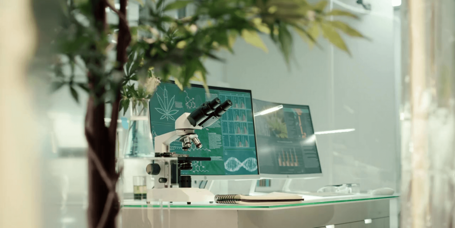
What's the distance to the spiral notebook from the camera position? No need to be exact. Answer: Estimated at 2.2 m.
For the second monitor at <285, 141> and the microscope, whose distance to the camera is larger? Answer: It would be the second monitor.
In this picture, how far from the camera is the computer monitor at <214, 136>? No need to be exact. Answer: It's about 2.7 m away.
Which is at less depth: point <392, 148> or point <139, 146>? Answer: The closer one is point <139, 146>.
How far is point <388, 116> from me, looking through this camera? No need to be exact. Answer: That's 3.8 m.
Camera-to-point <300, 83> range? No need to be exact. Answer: 4.2 m or so.
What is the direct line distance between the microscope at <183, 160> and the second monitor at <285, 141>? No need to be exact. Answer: Straight line: 0.8 m.
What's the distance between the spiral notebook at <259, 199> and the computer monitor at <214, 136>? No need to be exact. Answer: Straight line: 0.6 m.
